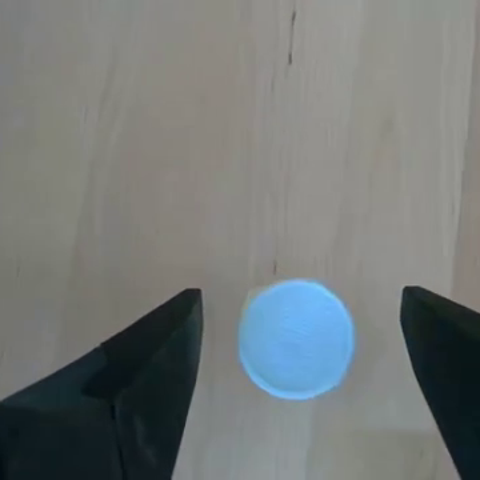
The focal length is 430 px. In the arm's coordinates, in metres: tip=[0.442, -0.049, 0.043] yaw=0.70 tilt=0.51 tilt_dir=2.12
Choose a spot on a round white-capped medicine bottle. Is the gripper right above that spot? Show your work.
Round white-capped medicine bottle: pixel (296, 339)
Spot straight below the gripper: (309, 307)
Gap right in the image ≈ -0.004 m
Gap up in the image ≈ -0.007 m
Image right, in the arm's axes = (cos(yaw), sin(yaw)) = (cos(0.70), sin(0.70)) = (0.765, 0.644)
Image up, in the arm's axes = (-sin(yaw), cos(yaw)) = (-0.644, 0.765)
Move = gap right · image right + gap up · image up = -0.004 · (0.765, 0.644) + (-0.007) · (-0.644, 0.765) = (0.001, -0.008) m
Goal = tip + move = (0.442, -0.049) + (0.001, -0.008) = (0.443, -0.057) m
Distance to move = √(0.001² + (-0.008)²) = 0.008 m
Lined up (within 0.02 m)? 0.008 < 0.02, so yes
